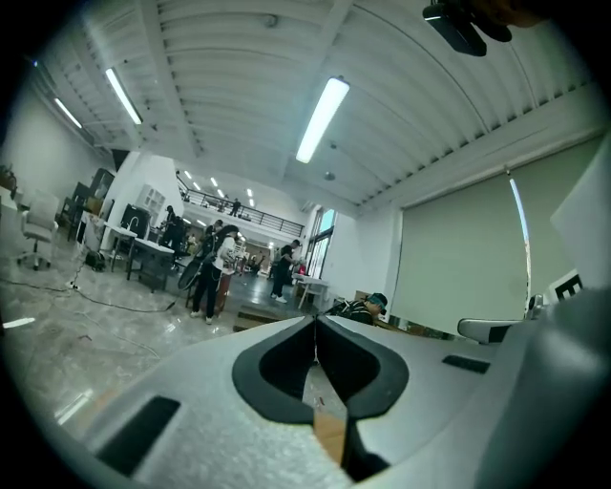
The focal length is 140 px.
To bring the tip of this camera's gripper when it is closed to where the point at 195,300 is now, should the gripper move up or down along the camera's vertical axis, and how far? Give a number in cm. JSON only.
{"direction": "down", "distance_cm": 74.4}

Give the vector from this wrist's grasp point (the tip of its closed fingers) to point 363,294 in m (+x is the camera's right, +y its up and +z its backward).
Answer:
(0.911, -0.816, -2.259)

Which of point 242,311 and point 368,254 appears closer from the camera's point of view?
point 242,311

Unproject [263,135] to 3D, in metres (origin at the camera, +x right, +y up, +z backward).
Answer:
(-0.700, 1.657, -1.824)

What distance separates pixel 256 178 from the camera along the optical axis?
265.7 centimetres

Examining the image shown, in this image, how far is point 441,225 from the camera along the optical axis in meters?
1.573

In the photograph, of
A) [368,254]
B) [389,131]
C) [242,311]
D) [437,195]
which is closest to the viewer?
[389,131]

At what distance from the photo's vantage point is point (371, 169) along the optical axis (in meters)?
2.049

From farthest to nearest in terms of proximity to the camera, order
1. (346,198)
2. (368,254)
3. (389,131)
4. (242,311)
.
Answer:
(346,198)
(368,254)
(242,311)
(389,131)

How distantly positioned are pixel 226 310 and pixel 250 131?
3.006 metres

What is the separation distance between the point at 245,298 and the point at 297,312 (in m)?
1.076

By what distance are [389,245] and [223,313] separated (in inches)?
117.06

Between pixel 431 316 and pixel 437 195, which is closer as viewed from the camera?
pixel 431 316

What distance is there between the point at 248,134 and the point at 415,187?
8.777 ft

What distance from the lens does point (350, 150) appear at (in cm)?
181.0

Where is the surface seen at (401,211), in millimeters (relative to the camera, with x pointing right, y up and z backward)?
(1614, 592, -2296)

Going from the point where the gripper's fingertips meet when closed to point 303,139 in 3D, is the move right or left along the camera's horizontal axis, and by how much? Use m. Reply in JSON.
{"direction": "left", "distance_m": 0.093}

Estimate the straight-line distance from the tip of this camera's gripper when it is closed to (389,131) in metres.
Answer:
2.087

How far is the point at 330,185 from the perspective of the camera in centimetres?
278.1

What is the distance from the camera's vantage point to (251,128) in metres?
1.711

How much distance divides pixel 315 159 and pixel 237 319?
2.821 m

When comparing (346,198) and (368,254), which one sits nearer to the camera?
(368,254)

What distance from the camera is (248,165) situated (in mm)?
2566

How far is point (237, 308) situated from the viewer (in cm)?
233.0

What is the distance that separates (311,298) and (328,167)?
10.734 feet

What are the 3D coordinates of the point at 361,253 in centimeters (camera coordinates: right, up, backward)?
(101.9, -17.6, -280.6)

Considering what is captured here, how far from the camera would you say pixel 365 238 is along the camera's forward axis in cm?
282.1
